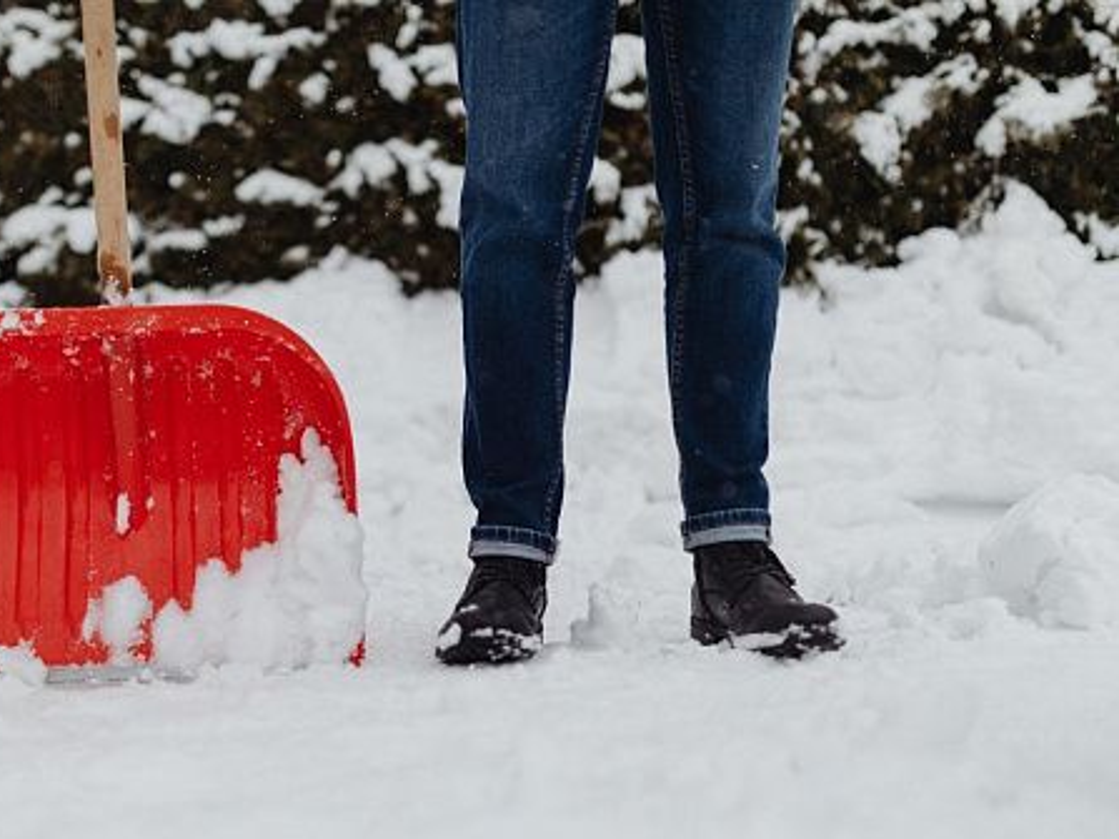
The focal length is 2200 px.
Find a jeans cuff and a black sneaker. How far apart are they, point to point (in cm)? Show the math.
Jeans cuff: at (727, 527), depth: about 353.2 cm
Black sneaker: at (757, 604), depth: about 341.0 cm
Difference in the image plane: about 12.4 cm
Depth difference = 353.2 - 341.0 = 12.2 cm
Total distance = sqrt(difference in the image plane^2 + depth difference^2) = sqrt(12.4^2 + 12.2^2) = 17.4 cm
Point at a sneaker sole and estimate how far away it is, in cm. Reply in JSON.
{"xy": [772, 642], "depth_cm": 337.1}
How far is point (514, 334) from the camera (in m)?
3.491
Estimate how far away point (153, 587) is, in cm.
351.6
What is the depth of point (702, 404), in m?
3.554
